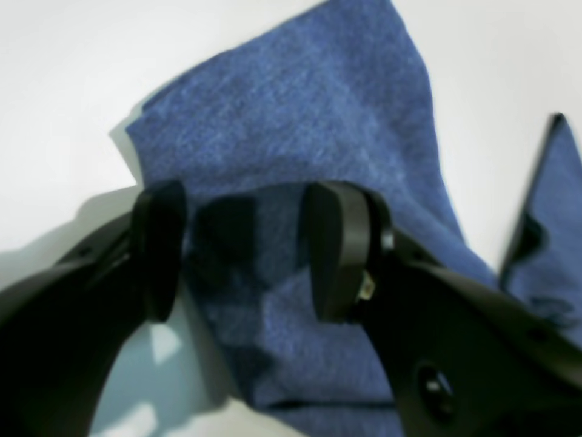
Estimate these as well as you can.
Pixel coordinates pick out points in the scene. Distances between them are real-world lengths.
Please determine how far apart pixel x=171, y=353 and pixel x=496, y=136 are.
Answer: ~8.6 inches
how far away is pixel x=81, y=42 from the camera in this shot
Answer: ~3.8 inches
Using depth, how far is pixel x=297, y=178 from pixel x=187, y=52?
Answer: ~2.4 inches
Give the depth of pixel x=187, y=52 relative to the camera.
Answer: ~4.5 inches
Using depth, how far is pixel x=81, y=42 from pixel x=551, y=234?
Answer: ~12.1 inches
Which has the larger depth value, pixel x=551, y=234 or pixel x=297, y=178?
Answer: pixel x=551, y=234
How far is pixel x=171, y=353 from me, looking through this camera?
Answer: ~4.7 inches
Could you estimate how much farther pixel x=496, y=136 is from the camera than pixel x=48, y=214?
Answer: ~4.7 inches
